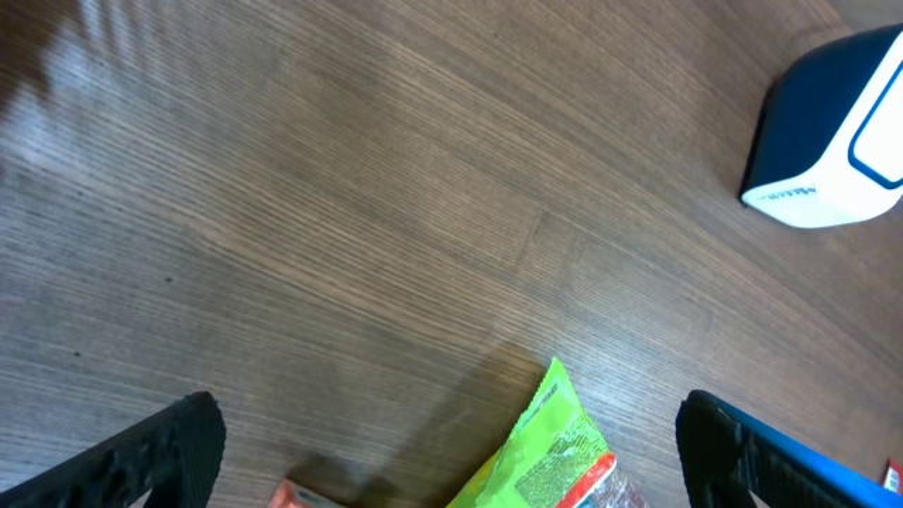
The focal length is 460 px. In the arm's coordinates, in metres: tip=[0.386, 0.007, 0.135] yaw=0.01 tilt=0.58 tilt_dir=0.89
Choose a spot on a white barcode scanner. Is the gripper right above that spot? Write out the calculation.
White barcode scanner: at (823, 181)
Spot straight below the gripper: (338, 314)
Gap right in the image ≈ 0.299 m
Gap up in the image ≈ 0.080 m
Image right, in the arm's axes = (cos(yaw), sin(yaw)) = (cos(0.01), sin(0.01)) = (1.000, 0.010)
Image up, in the arm's axes = (-sin(yaw), cos(yaw)) = (-0.010, 1.000)
Move = gap right · image right + gap up · image up = 0.299 · (1.000, 0.010) + 0.080 · (-0.010, 1.000) = (0.298, 0.083) m
New position = tip + move = (0.386, 0.007) + (0.298, 0.083) = (0.684, 0.090) m
Length of the move = √(0.298² + 0.083²) = 0.309 m
Lined up (within 0.02 m)? 0.309 ≥ 0.02, so no
